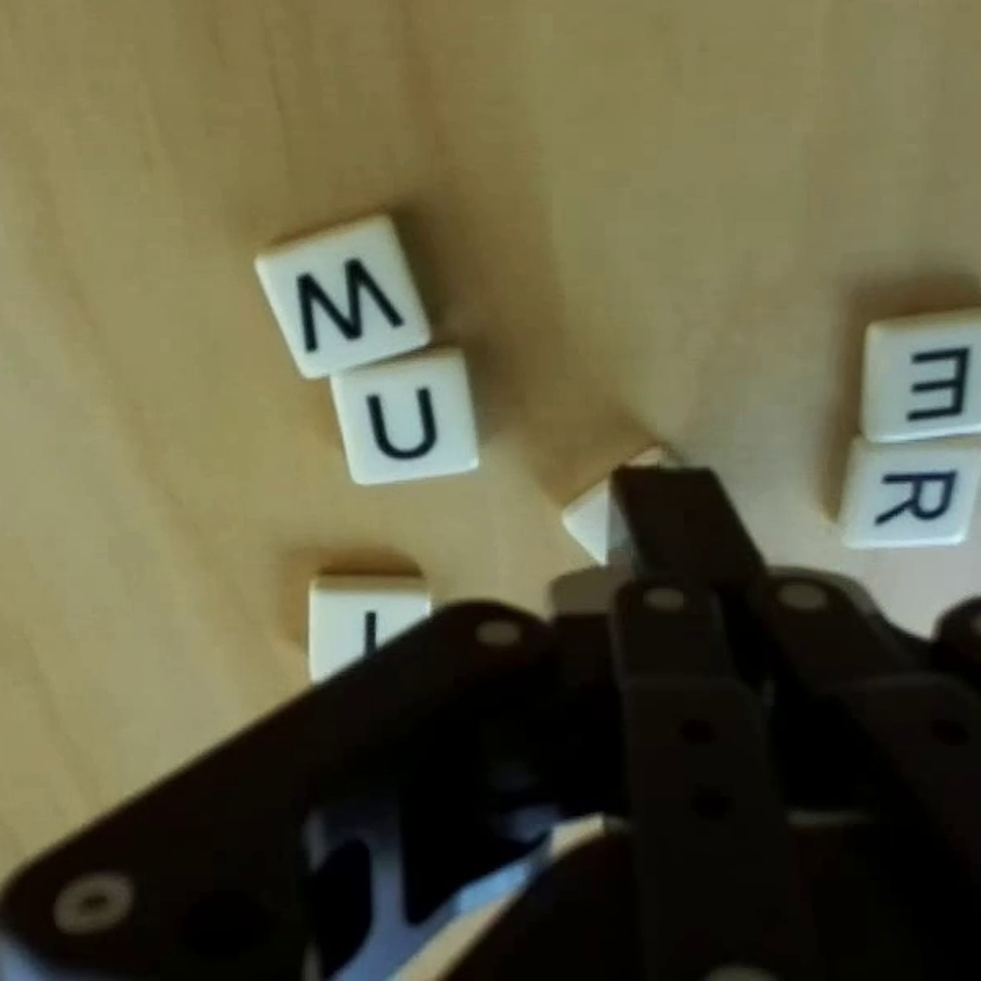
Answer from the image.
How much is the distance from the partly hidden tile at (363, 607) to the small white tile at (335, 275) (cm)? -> Approximately 5.6 cm.
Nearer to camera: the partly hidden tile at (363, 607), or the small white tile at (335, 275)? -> The small white tile.
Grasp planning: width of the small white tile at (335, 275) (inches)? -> Approximately 0.7 in.
